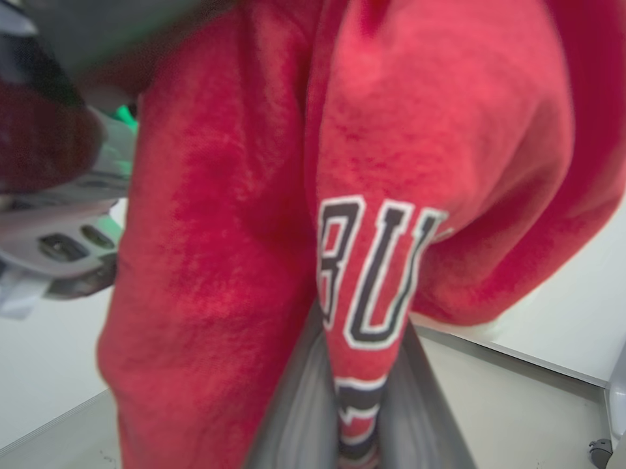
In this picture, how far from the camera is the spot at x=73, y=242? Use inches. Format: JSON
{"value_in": 3.0}
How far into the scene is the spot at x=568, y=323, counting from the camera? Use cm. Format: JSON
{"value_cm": 67.7}
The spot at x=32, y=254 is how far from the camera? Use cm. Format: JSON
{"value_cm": 6.9}
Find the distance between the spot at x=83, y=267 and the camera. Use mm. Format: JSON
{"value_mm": 76}
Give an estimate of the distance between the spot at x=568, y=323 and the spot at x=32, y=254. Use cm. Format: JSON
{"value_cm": 91.3}
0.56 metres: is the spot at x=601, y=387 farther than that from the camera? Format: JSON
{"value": true}
